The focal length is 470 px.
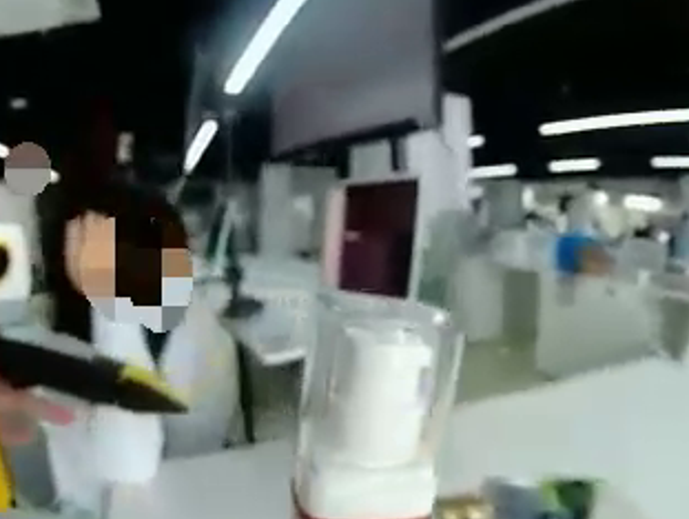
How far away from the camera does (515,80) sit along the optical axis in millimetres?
4477

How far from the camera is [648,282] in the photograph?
231.3cm

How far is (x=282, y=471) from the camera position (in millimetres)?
535

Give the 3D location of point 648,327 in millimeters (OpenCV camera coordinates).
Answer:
(1693, 320, 2216)

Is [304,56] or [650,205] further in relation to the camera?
[650,205]

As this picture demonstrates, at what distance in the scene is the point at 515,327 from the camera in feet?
11.802

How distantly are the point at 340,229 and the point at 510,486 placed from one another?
0.608 metres

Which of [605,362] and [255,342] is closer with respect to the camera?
[255,342]

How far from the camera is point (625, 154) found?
474.5cm

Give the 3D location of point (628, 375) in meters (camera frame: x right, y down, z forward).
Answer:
(0.609, 0.229, 0.853)

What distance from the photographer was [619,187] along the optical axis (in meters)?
4.820

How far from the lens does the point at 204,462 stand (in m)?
0.549

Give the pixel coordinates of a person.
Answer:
[116,342]

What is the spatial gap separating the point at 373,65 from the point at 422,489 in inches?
27.62

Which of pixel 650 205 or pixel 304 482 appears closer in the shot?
pixel 304 482

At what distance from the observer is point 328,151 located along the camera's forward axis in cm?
81.1

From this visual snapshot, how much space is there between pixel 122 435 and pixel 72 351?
296 millimetres

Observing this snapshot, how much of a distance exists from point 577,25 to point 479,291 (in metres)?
2.444
